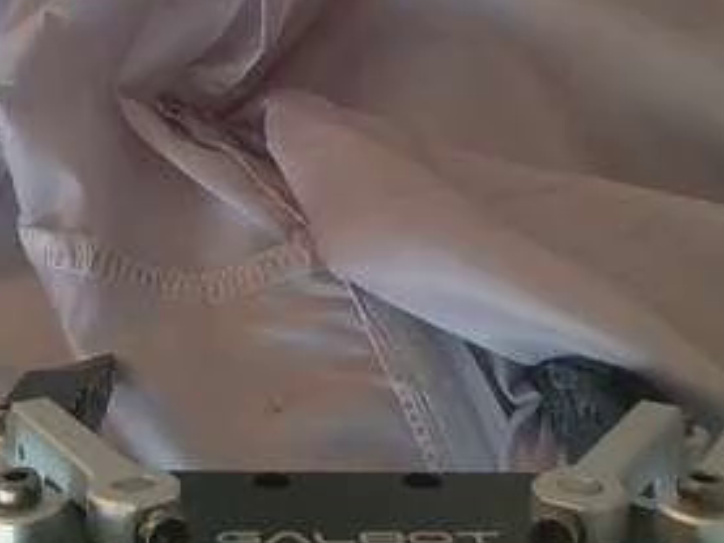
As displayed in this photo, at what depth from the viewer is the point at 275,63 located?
285mm

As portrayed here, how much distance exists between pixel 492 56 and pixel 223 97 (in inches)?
2.90

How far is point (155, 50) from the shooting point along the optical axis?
25.3 centimetres

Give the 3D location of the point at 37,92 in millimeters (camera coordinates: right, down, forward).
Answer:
(-77, -42, 234)

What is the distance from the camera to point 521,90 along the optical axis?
269mm

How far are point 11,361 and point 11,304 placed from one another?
2.1 cm

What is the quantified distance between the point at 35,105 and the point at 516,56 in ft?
0.413

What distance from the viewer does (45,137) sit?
0.231 metres

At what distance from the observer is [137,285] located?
23.0 centimetres

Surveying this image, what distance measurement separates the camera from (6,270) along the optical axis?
0.956ft

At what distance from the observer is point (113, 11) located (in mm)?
242

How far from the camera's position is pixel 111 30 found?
0.244 m

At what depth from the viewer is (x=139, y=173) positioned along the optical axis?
24.2cm

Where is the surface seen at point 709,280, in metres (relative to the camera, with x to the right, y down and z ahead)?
(0.067, 0.001, 0.205)

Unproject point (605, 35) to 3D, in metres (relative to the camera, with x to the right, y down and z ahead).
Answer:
(0.061, -0.060, 0.259)
